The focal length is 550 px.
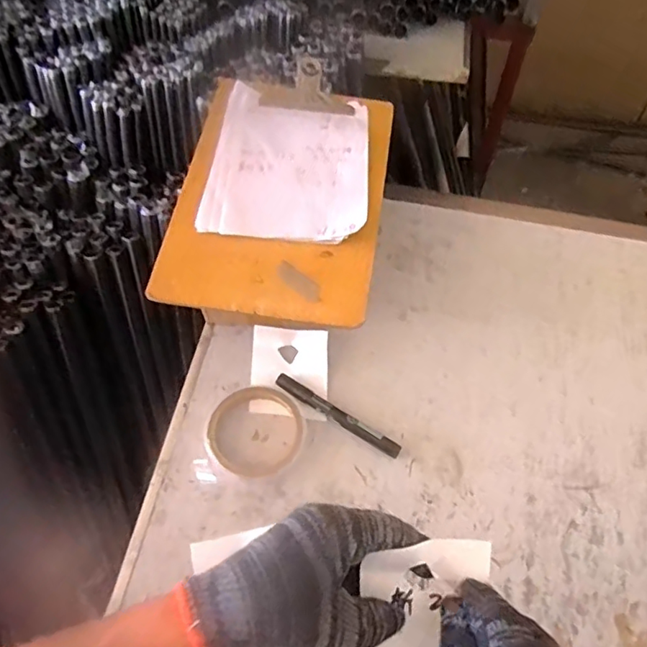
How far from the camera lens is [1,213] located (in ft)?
2.497

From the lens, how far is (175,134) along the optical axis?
30.56 inches

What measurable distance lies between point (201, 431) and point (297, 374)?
4.35 inches

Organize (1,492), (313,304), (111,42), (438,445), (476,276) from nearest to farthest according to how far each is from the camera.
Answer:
(313,304), (438,445), (476,276), (1,492), (111,42)

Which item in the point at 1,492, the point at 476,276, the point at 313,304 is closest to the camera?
the point at 313,304

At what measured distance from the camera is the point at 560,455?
0.532 m

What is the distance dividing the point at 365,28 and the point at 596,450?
675 mm

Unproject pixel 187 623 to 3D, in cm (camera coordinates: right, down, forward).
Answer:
(-6.7, 14.8, 26.9)

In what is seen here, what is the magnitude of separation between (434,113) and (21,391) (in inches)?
36.65

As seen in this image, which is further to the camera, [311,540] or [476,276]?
[476,276]

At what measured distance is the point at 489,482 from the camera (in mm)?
518

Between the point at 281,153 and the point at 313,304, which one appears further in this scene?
the point at 281,153

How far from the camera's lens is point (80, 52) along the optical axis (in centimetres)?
78.4

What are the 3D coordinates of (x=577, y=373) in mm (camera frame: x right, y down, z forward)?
(270, 54, 577)

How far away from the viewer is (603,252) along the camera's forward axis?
0.658 m

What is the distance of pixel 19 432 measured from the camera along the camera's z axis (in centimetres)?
71.1

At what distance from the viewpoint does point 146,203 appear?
760mm

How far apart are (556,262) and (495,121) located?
1.688ft

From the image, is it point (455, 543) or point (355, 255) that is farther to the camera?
point (355, 255)

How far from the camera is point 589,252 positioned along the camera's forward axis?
25.88 inches

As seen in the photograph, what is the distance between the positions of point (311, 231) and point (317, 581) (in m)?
0.319

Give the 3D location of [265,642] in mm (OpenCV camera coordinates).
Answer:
(-29, 160, 272)

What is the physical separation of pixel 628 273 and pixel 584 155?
1.344 metres
